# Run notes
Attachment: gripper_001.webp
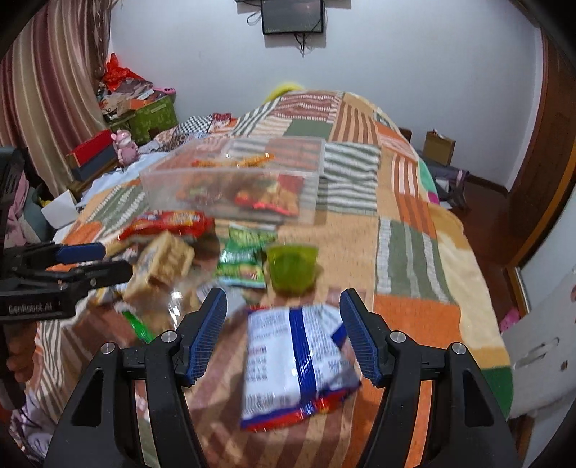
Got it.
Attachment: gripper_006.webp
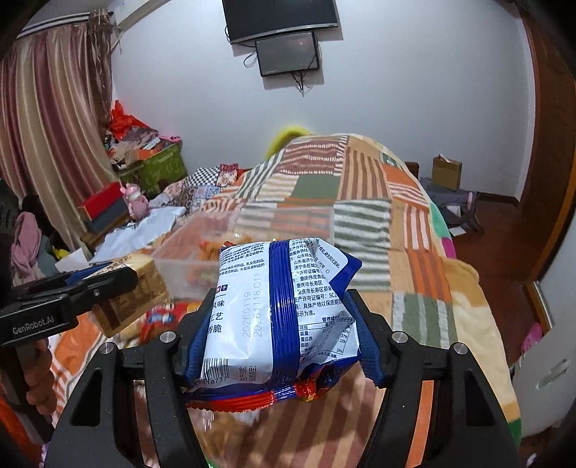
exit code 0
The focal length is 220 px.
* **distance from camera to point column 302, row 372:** 3 inches
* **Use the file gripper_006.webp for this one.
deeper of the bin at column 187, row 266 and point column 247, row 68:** point column 247, row 68
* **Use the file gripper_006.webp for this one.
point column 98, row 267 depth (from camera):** 6 inches
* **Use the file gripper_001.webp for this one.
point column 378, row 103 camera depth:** 50 inches
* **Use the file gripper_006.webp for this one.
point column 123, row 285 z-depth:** 5 inches
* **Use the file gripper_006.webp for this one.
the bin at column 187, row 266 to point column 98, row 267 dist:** 5 inches
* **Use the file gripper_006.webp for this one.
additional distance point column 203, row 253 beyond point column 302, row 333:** 10 inches
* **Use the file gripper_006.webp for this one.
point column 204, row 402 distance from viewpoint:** 3 inches
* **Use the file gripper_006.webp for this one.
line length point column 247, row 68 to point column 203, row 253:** 60 inches
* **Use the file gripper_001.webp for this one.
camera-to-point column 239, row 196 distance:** 11 inches
